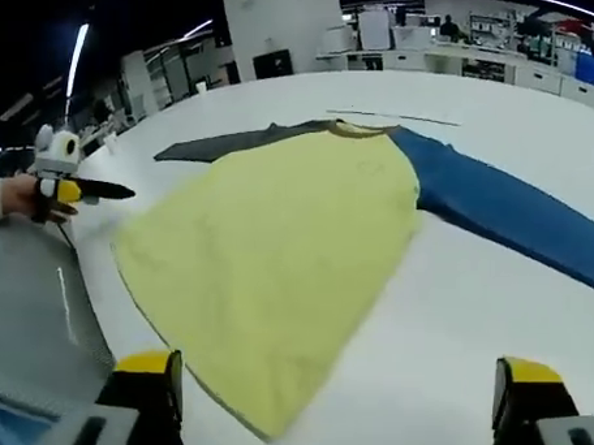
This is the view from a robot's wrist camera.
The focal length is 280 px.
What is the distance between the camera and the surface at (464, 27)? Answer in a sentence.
From the lens, the surface at (464, 27) is about 385.5 centimetres away.
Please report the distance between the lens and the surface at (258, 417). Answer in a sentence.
In camera coordinates, the surface at (258, 417) has a depth of 13.3 centimetres.
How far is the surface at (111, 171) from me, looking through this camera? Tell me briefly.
The depth of the surface at (111, 171) is 68.3 centimetres.
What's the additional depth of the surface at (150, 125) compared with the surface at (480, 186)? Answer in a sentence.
Seen from the camera, the surface at (150, 125) lies further off than the surface at (480, 186) by about 89.0 centimetres.
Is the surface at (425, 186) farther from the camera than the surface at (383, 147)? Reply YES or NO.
NO.
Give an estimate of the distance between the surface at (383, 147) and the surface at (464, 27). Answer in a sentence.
Going straight from the surface at (383, 147) to the surface at (464, 27) covers 620.1 centimetres.
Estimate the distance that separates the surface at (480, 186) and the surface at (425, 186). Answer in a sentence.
The direct distance between the surface at (480, 186) and the surface at (425, 186) works out to 6.7 centimetres.
